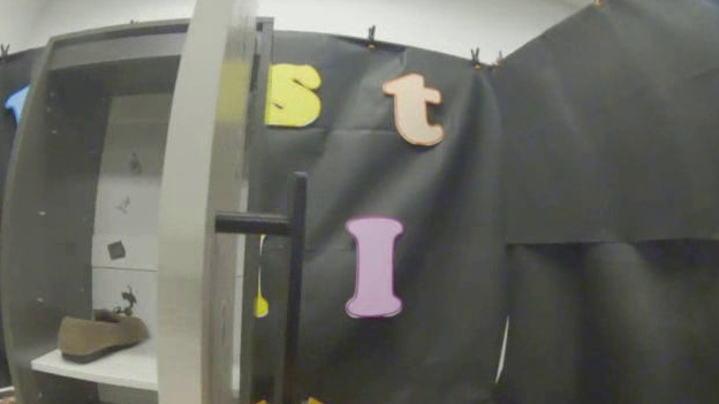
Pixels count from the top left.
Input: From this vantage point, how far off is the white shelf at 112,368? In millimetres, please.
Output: 416 mm
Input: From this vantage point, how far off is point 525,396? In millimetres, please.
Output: 886 mm
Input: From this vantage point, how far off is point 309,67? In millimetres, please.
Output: 1084 mm
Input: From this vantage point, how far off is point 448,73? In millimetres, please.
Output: 1221 mm
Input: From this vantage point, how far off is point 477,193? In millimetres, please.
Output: 1151 mm
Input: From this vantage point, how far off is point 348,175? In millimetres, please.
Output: 1043 mm
